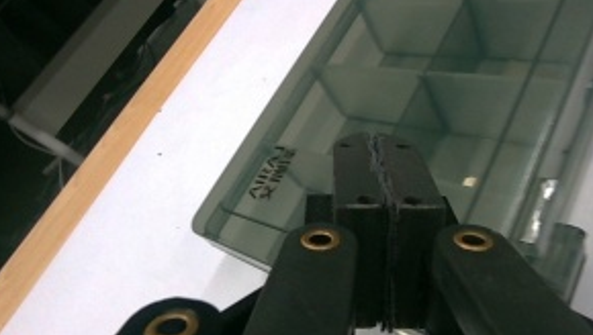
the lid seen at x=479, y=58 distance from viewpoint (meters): 0.214
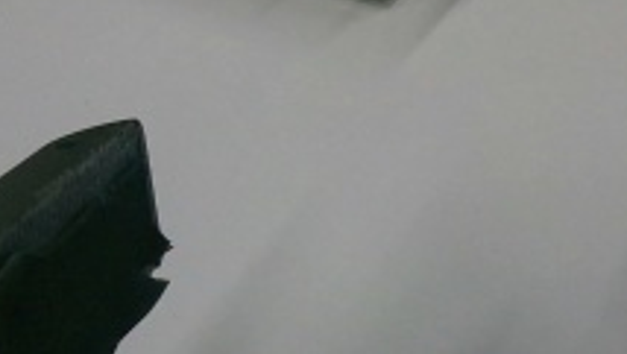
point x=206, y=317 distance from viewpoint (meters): 0.162
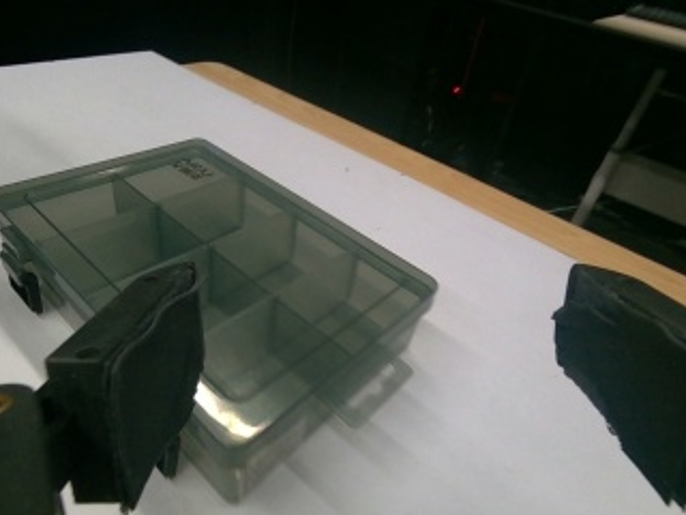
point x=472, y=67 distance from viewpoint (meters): 1.878
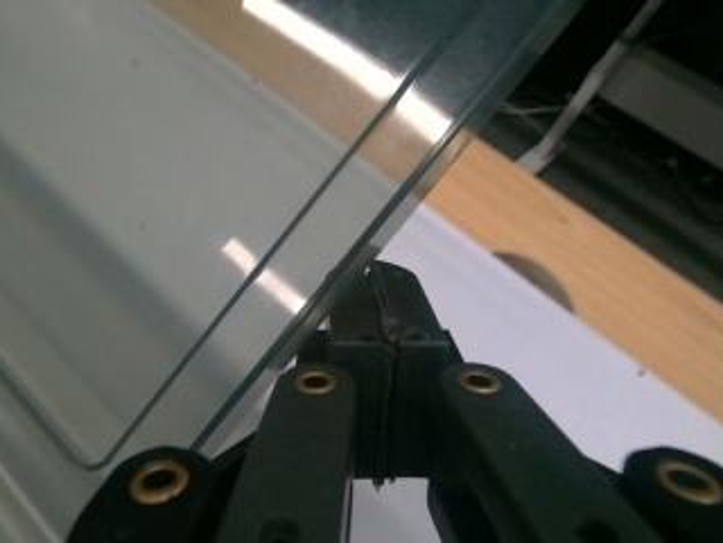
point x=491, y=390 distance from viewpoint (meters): 0.070
